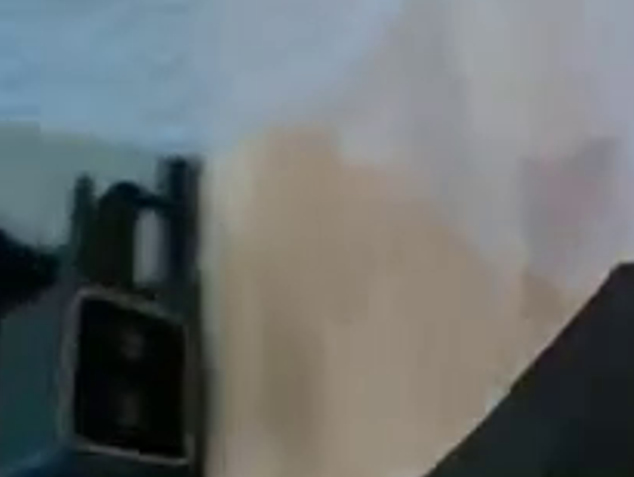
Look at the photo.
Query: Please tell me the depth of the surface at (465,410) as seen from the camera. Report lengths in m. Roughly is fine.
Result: about 0.26 meters
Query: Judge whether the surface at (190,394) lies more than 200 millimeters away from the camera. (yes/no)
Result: yes
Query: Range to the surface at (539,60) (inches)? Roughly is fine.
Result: about 11 inches
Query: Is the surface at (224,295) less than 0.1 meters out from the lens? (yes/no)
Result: no
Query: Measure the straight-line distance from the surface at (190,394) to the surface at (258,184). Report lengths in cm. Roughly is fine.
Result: about 7 centimeters
